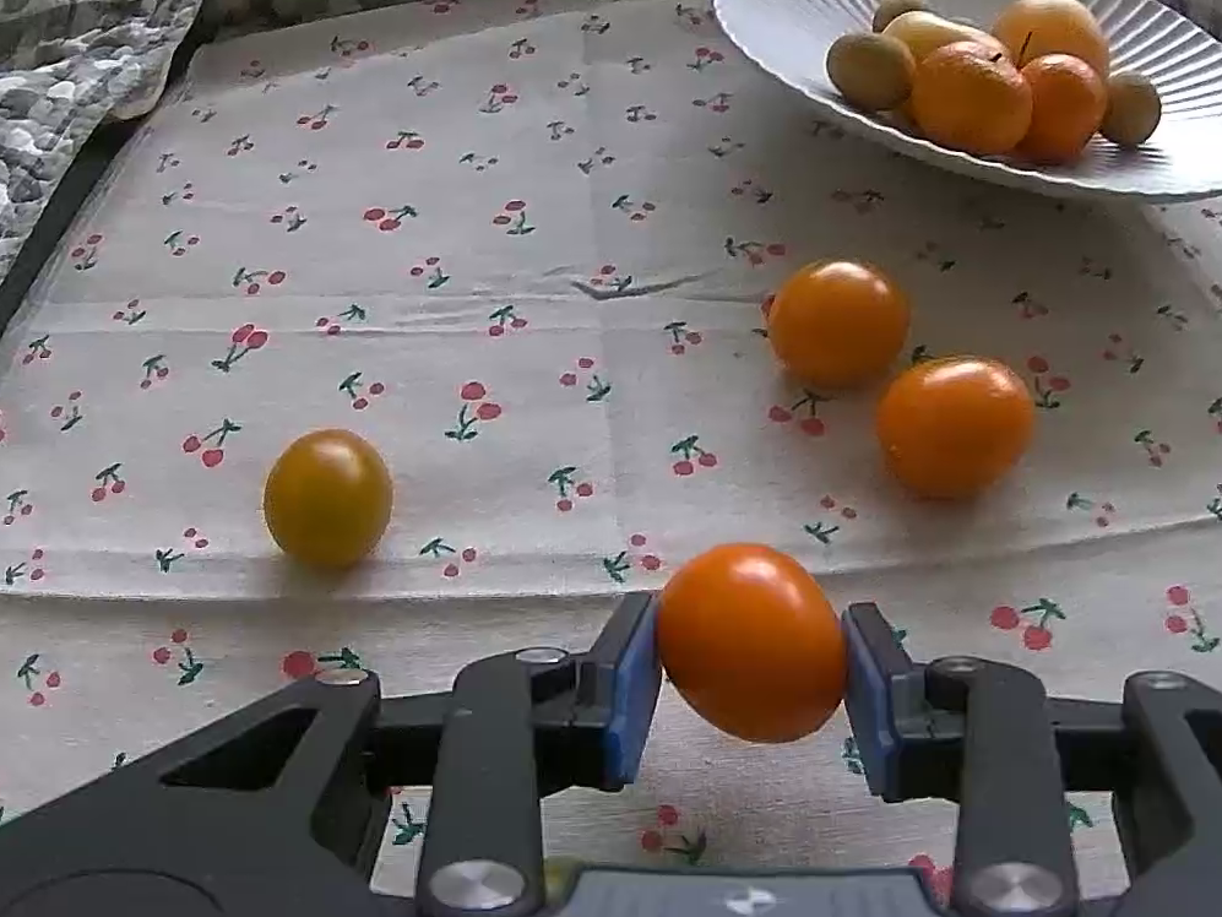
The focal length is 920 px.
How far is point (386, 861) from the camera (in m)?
0.145
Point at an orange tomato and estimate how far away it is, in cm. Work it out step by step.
Location: (745, 630)
Edge pixels: (689, 562), (818, 727)
Span in pixels = √((818 − 689)² + (727 − 562)²) = 209 px
Real span ≈ 3.4 cm
Distance = focal length × real span ÷ span in pixels = 920 × 3.4 ÷ 209 = 15.0 cm
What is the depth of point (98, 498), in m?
0.190
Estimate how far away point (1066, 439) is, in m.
0.231
